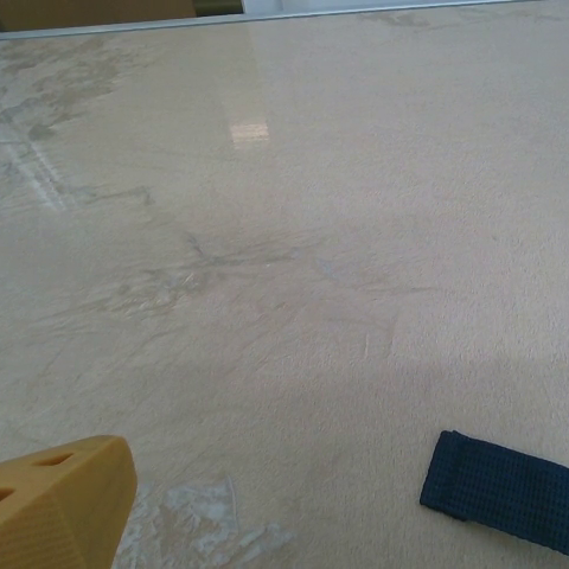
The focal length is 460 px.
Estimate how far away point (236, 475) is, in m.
0.150
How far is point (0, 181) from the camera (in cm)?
24.9
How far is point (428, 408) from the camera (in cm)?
16.1
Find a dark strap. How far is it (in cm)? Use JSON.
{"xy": [526, 497], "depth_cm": 13.8}
